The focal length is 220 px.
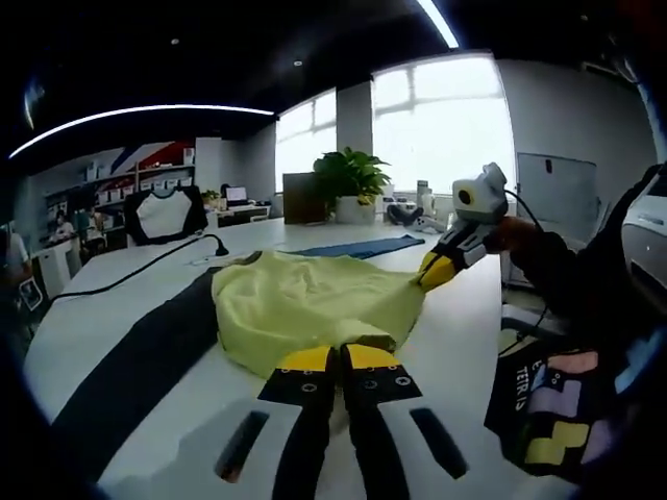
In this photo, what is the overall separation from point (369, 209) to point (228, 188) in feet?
9.772

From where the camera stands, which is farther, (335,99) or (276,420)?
(335,99)

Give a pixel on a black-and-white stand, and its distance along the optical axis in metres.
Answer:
[164,214], 0.837 metres

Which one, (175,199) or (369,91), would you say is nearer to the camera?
(175,199)

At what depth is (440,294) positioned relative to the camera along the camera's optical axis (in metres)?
0.296

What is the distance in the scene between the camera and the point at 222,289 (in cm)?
28.4

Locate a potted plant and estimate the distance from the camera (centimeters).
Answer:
(352, 179), 94.9 centimeters

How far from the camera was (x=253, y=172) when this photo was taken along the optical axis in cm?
479.1

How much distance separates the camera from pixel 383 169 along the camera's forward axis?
106.12 inches

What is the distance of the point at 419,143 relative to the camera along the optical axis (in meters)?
2.279

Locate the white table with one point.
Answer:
(116,313)

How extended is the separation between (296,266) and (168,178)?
199.94 inches

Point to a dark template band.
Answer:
(136, 365)

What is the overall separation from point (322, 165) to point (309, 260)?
73.0 centimetres

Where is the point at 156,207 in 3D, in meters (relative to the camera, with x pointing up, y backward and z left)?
(0.202, -0.810, 0.942)

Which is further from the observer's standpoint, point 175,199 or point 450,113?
point 450,113

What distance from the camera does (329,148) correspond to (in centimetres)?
323.2

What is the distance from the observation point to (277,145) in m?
4.108

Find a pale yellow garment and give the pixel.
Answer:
(313, 301)

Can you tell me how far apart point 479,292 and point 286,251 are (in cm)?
45.1

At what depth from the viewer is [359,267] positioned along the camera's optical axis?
14.91 inches

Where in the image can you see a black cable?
(136,272)

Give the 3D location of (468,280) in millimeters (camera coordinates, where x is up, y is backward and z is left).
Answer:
(-58, -334, -223)
